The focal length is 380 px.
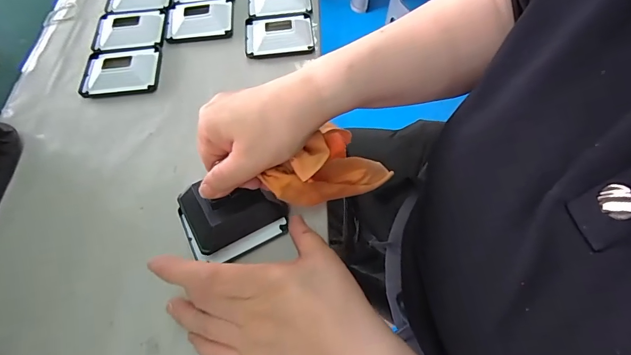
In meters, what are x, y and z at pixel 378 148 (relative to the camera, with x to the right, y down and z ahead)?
(0.085, -0.040, 0.505)

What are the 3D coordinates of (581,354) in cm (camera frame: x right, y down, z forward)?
(12.1, 8.0, 16.7)

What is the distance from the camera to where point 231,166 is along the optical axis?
0.265 metres

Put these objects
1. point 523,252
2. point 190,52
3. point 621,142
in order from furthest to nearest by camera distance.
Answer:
1. point 190,52
2. point 523,252
3. point 621,142

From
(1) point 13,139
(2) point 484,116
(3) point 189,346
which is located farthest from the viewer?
(1) point 13,139

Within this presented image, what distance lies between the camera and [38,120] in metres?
0.409

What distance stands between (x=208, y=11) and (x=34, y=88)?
0.207 metres

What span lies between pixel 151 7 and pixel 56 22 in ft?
0.387

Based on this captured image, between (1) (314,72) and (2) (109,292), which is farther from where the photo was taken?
(2) (109,292)

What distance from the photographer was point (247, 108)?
0.256m

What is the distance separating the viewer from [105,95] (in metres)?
0.416

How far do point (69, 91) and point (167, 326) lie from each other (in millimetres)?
292

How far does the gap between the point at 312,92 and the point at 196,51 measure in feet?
0.862

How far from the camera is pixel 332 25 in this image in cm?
159.3

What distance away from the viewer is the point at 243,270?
25.7cm

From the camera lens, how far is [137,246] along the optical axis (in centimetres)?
33.4

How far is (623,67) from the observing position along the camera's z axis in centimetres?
15.5

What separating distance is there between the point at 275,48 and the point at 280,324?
1.011 ft

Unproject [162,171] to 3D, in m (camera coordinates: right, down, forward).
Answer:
(-0.144, -0.006, 0.369)

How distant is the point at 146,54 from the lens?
1.433 feet

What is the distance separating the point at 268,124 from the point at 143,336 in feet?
0.611

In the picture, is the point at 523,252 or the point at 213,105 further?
the point at 213,105

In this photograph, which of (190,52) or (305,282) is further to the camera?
(190,52)
